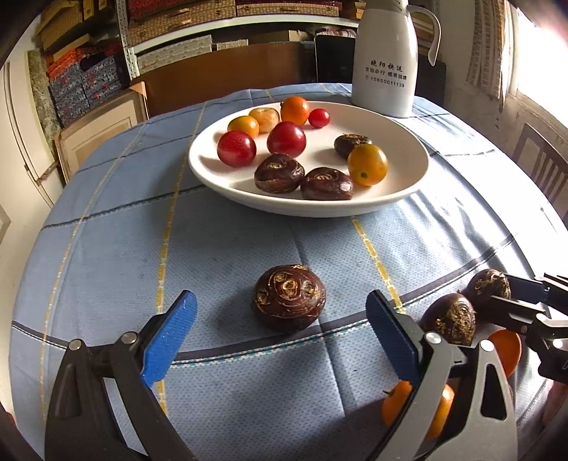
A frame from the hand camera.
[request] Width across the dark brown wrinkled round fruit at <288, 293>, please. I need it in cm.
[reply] 3.8
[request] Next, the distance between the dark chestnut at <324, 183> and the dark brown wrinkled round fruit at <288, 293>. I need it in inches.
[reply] 3.4
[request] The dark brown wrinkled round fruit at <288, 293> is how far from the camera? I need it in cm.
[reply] 11.0
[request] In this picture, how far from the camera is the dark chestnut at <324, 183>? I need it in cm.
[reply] 15.4
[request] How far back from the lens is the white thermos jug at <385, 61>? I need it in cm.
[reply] 27.2
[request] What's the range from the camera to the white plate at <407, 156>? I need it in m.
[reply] 0.203
